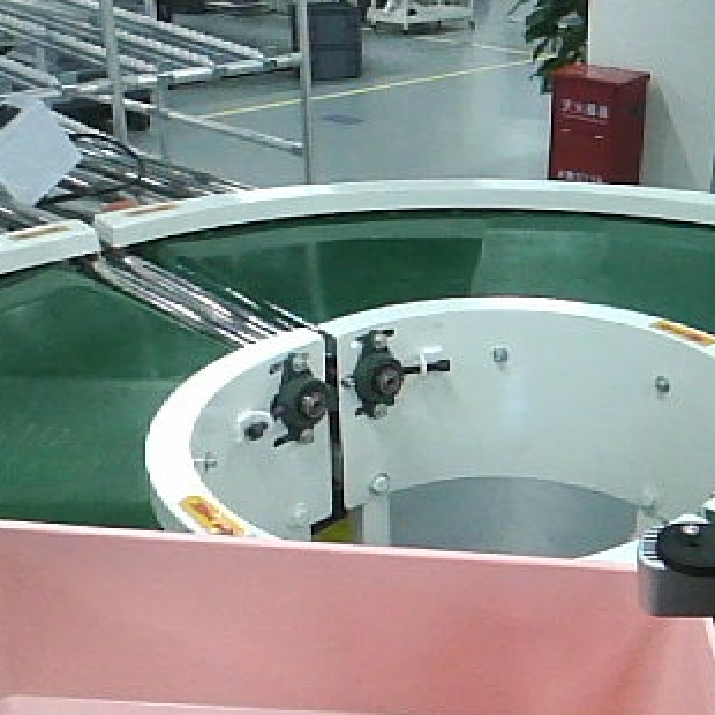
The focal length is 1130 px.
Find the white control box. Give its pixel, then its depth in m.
(12, 141), 2.009 m
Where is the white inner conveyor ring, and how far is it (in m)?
(513, 420), 1.403 m
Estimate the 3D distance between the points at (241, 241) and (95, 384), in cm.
56.6
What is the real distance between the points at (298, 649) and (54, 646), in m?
0.11
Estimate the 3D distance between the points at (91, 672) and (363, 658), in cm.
12.5
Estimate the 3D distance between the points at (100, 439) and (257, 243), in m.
0.68
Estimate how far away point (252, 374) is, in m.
1.19
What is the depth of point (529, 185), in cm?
179.5
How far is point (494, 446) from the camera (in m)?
1.42
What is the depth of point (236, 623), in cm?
50.5
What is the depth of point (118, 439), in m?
1.13
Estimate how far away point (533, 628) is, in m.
0.52
